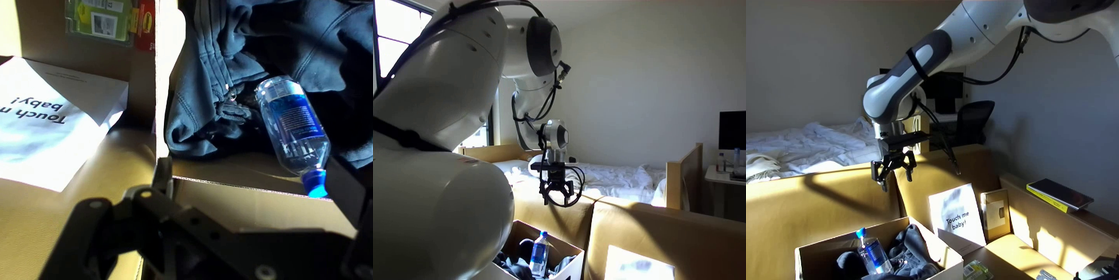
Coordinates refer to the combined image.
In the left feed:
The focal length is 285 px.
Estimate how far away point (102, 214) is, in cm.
10.1
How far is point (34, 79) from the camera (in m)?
0.522
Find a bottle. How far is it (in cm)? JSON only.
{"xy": [293, 120], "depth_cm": 36.8}
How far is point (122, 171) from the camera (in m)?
0.417
